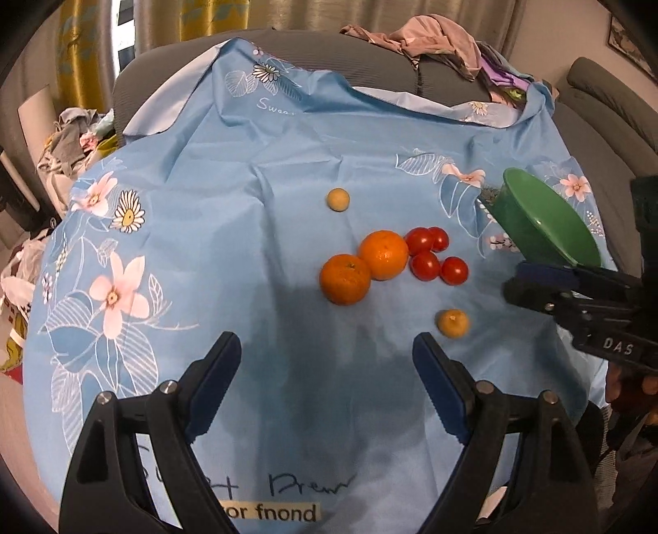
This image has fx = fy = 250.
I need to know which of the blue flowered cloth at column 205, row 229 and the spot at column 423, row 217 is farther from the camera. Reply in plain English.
The farther one is the spot at column 423, row 217.
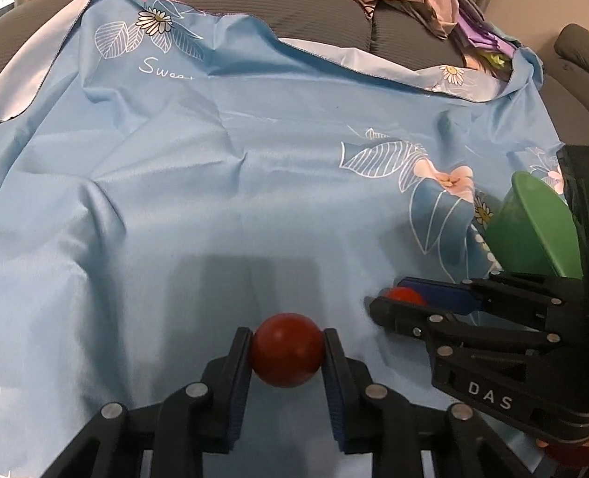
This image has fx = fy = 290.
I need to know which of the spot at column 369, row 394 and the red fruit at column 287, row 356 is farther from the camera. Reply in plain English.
The farther one is the red fruit at column 287, row 356.
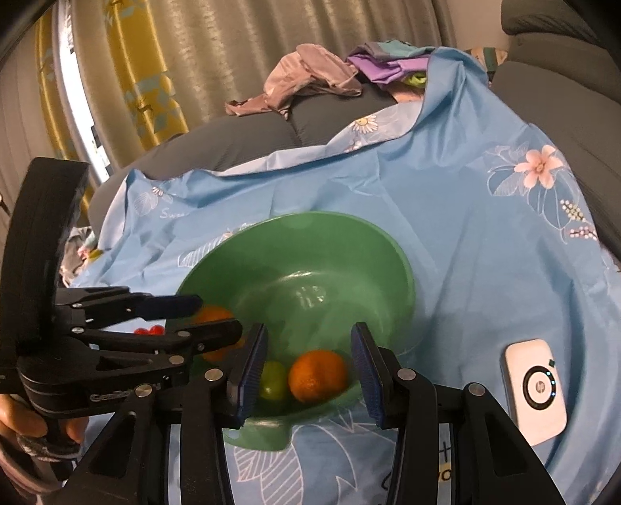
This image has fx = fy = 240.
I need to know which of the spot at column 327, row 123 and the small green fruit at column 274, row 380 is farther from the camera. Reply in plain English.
The farther one is the spot at column 327, row 123.
